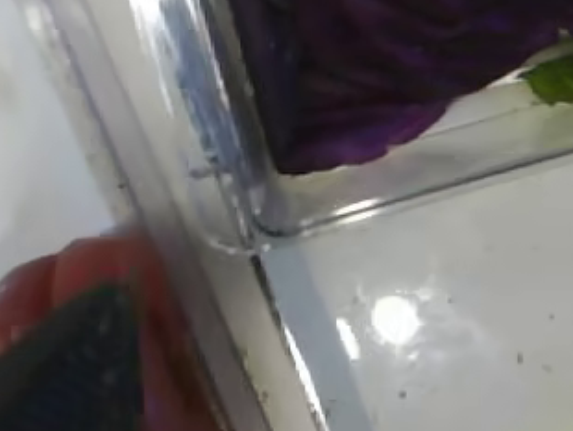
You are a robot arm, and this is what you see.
What is the distance between the camera and the point at (357, 233)? In centimeters, please.
Answer:
25.4 cm
Can you tell how far the point at (318, 182) is from the camera? In centimeters, please.
Answer:
25.2 cm
How far does the point at (228, 0) lie from the point of view of this shot? In centimeters, please.
Answer:
22.7 cm
Quick check: how far is the point at (318, 182) from the point at (487, 350)? In centimeters, please.
Answer:
6.9 cm
How far back from the lens is the point at (525, 204)? In centimeters, please.
Answer:
25.1 cm
I need to know: is the point at (150, 258) over 9.4 cm from the camera? Yes or no?
Answer:
yes
